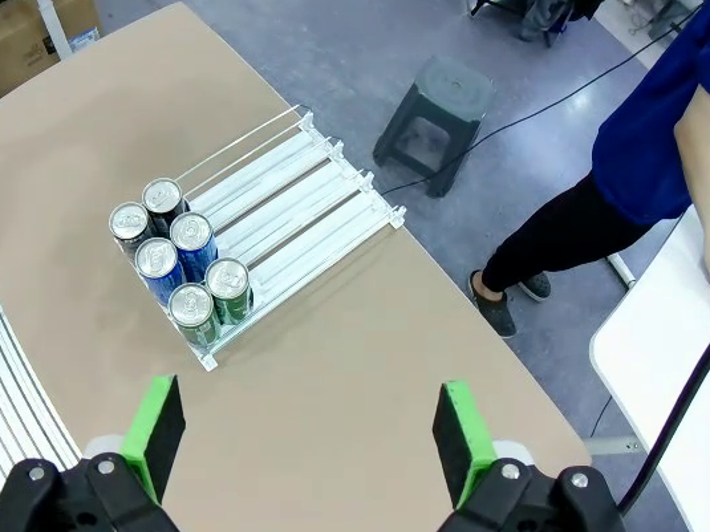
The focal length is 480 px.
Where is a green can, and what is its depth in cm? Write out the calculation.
Position in the image: (226, 279)
Opposite edges: (212, 295), (250, 287)
Apparent size = sqrt((250 - 212)^2 + (295 - 287)^2) = 39 px
True size ≈ 4.5 cm
Depth = focal length * true size / apparent size = 480 * 4.5 / 39 = 55.4 cm
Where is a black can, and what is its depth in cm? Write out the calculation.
Position in the image: (163, 202)
Opposite edges: (148, 214), (182, 198)
Apparent size = sqrt((182 - 148)^2 + (214 - 198)^2) = 38 px
True size ≈ 4.8 cm
Depth = focal length * true size / apparent size = 480 * 4.8 / 38 = 60.6 cm
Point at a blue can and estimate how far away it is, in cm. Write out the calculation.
Position in the image: (158, 266)
Opposite edges: (145, 280), (177, 259)
Apparent size = sqrt((177 - 145)^2 + (280 - 259)^2) = 38 px
True size ≈ 4.6 cm
Depth = focal length * true size / apparent size = 480 * 4.6 / 38 = 58.1 cm
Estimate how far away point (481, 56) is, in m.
2.133
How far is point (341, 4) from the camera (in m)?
2.156
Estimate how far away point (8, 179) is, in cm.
72.9
